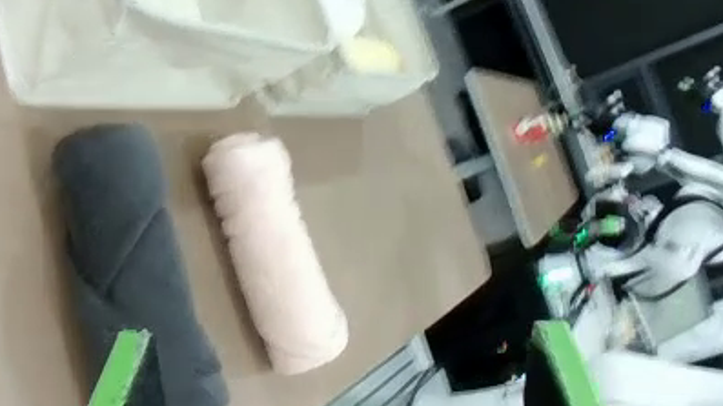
For the peach towel located at 297,317, is its width over 10 cm?
Answer: Nope
I need the length of the peach towel located at 297,317. I need it in centimeters.
Answer: The overall length of the peach towel located at 297,317 works out to 21.3 cm.
Quick one: the peach towel located at 297,317 or the dark grey towel located at 108,168, which is farther out from the camera?
Answer: Comparing the dark grey towel located at 108,168 with the peach towel located at 297,317, the object at greater depth is the peach towel.
What's the length of the vector from the dark grey towel located at 108,168 to the peach towel located at 297,317 (centimeters)?
Answer: The straight-line distance between the dark grey towel located at 108,168 and the peach towel located at 297,317 is 21.6 cm.
